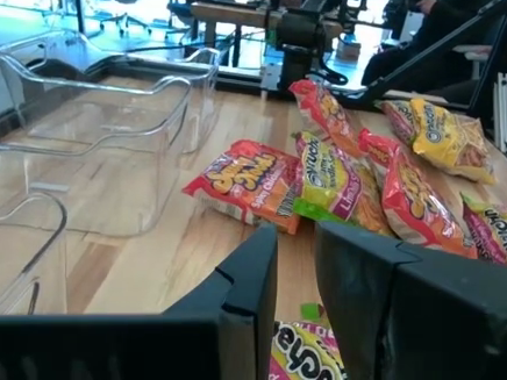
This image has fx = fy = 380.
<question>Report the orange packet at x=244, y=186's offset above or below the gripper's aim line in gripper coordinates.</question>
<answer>8.7 cm down</answer>
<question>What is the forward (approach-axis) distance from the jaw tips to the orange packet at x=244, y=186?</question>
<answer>approx. 26.1 cm</answer>
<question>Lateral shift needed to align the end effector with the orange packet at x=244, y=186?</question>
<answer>2.6 cm to the left</answer>
